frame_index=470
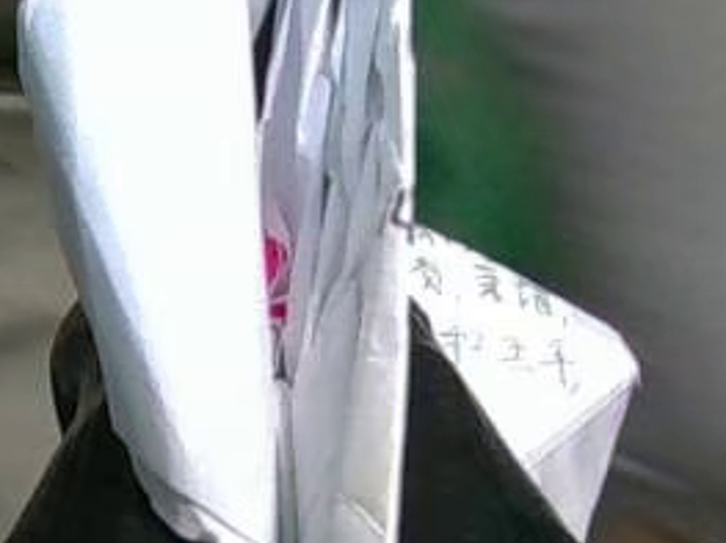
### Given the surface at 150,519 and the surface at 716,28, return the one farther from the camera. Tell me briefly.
The surface at 716,28.

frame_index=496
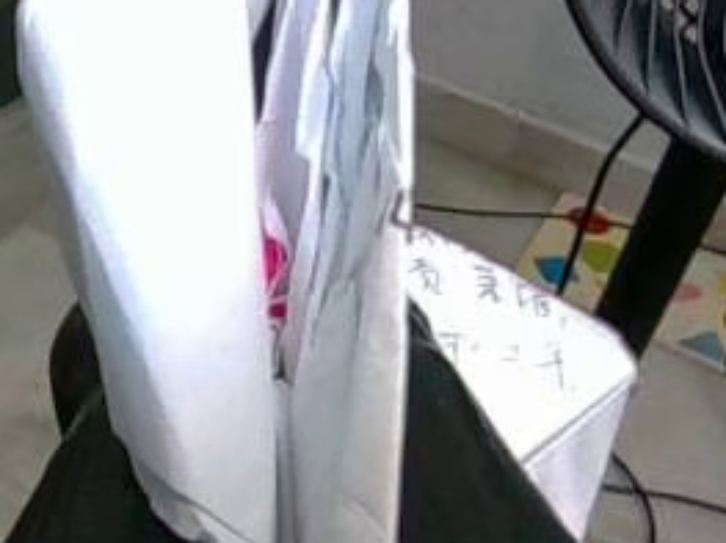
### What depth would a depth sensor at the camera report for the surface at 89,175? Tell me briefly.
59 millimeters.

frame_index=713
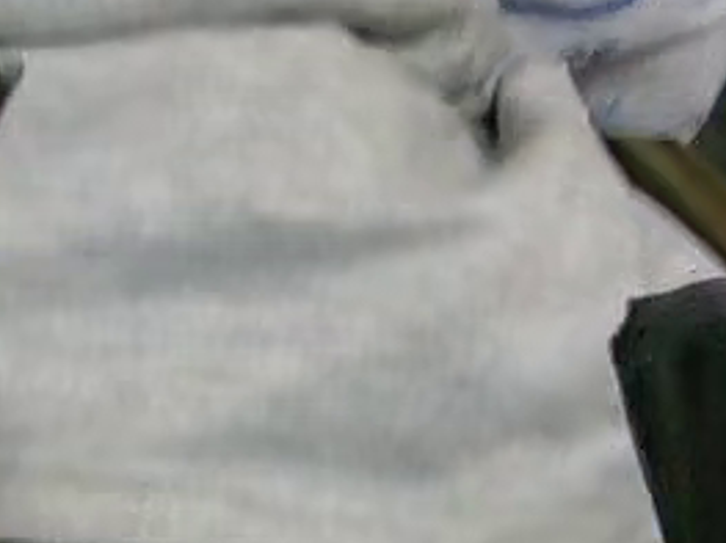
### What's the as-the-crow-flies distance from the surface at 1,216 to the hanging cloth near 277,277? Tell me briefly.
Approximately 57 millimeters.

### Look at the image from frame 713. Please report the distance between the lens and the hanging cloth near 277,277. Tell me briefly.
I'd estimate 227 millimeters.

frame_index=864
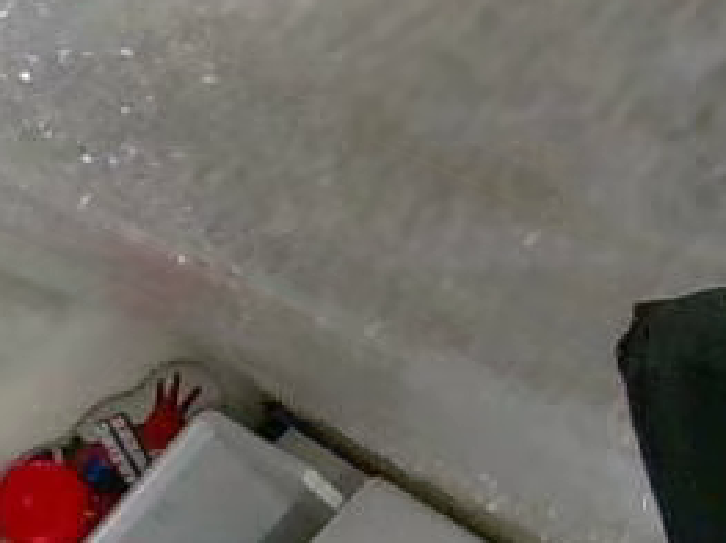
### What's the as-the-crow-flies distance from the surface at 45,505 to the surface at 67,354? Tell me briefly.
My estimate is 92 millimeters.

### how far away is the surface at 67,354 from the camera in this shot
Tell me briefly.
The depth is 663 millimeters.

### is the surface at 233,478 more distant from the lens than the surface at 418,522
Yes

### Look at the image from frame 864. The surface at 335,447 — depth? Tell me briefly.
The camera is 567 millimeters from the surface at 335,447.

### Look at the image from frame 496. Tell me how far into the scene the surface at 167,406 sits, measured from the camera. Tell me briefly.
61 millimeters.

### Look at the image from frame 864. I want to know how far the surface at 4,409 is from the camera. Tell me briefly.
Roughly 652 millimeters.

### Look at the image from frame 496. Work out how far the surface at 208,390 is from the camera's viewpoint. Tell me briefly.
62 millimeters or so.

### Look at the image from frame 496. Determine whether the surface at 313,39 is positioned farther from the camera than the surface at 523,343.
No

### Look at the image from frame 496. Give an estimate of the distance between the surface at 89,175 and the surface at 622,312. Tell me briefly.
About 661 millimeters apart.

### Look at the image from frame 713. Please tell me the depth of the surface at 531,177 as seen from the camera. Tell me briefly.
I'd estimate 268 millimeters.

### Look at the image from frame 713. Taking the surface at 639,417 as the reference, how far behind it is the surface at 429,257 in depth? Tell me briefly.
Roughly 131 millimeters farther from the camera.

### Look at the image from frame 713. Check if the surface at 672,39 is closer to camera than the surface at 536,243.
No

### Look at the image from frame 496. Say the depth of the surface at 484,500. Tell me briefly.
65 millimeters or so.

